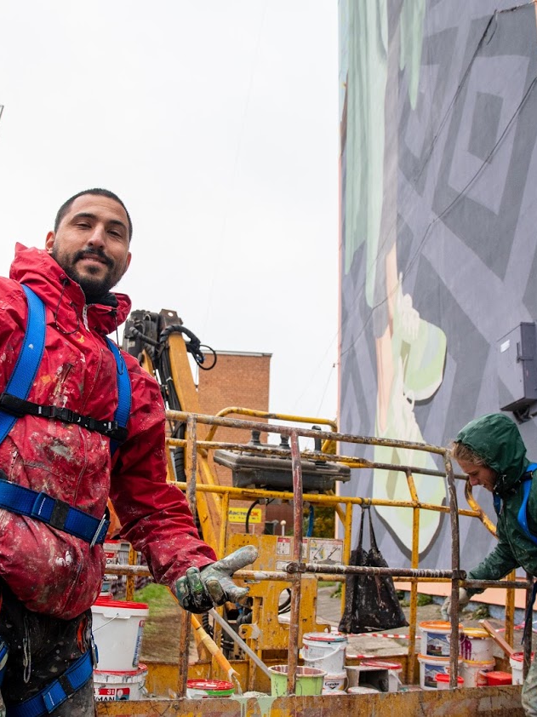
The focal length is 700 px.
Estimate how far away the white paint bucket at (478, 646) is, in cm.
525.8
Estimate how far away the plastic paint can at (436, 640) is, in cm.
501.2
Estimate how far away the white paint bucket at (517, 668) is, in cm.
466.4
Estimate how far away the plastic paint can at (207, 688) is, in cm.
419.1
